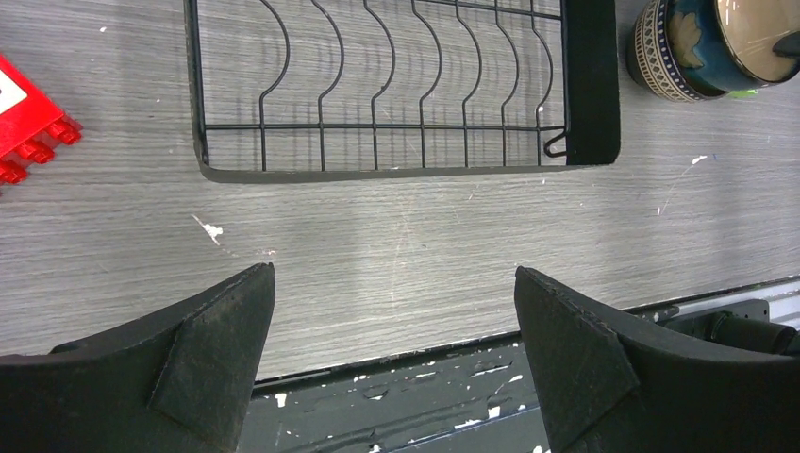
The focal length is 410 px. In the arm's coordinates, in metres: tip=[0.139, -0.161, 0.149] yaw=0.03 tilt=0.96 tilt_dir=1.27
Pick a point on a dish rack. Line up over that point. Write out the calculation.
Dish rack: at (474, 103)
Spot straight below the gripper: (307, 257)
Error right in the image ~ 0.131 m
Error up in the image ~ 0.121 m
Image right, in the arm's axes = (cos(yaw), sin(yaw)) = (cos(0.03), sin(0.03)) = (1.000, 0.030)
Image up, in the arm's axes = (-sin(yaw), cos(yaw)) = (-0.030, 1.000)
Move = error right * image right + error up * image up = 0.131 * (1.000, 0.030) + 0.121 * (-0.030, 1.000) = (0.127, 0.125) m
Goal = tip + move = (0.139, -0.161) + (0.127, 0.125) = (0.266, -0.036) m
Length of the move = sqrt(0.127**2 + 0.125**2) = 0.178 m
Lined up already (within 0.02 m)? 0.178 >= 0.02, so no
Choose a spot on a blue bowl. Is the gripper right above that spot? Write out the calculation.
Blue bowl: at (715, 70)
Spot straight below the gripper: (307, 257)
Error right in the image ~ 0.301 m
Error up in the image ~ 0.147 m
Image right, in the arm's axes = (cos(yaw), sin(yaw)) = (cos(0.03), sin(0.03)) = (1.000, 0.030)
Image up, in the arm's axes = (-sin(yaw), cos(yaw)) = (-0.030, 1.000)
Move = error right * image right + error up * image up = 0.301 * (1.000, 0.030) + 0.147 * (-0.030, 1.000) = (0.297, 0.156) m
Goal = tip + move = (0.139, -0.161) + (0.297, 0.156) = (0.436, -0.005) m
Length of the move = sqrt(0.297**2 + 0.156**2) = 0.335 m
Lined up (within 0.02 m)? 0.335 >= 0.02, so no
